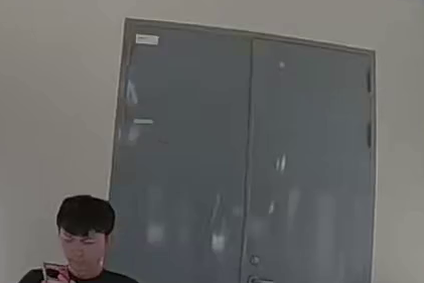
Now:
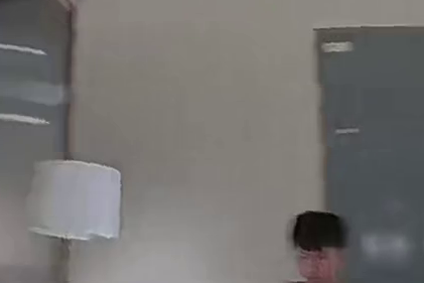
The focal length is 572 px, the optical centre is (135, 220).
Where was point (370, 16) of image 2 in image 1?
[184, 14]
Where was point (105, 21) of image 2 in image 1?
out of view
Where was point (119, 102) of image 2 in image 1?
out of view
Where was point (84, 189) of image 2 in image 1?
out of view
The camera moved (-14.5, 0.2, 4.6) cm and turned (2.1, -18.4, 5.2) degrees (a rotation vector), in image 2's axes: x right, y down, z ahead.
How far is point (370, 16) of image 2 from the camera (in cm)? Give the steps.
Same point in image 1: (184, 14)
Lens distortion: too large to triangulate
Depth by eye ≈ 287.1 cm
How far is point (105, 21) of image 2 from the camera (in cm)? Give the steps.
Same point in image 1: out of view, so can't triangulate
Depth by eye ≈ 334.0 cm
